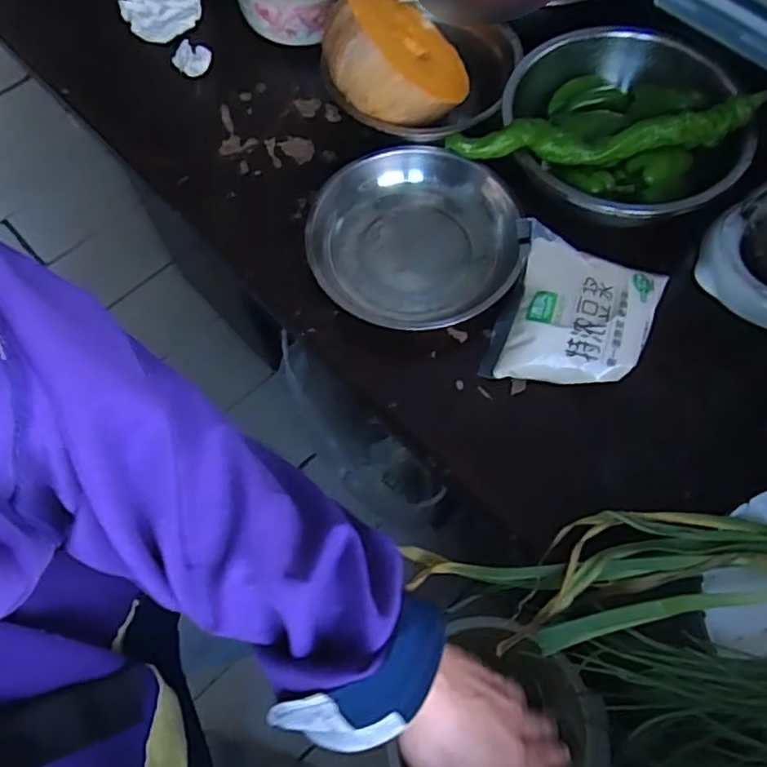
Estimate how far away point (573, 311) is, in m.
0.520
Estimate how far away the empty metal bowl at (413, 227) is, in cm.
58.8
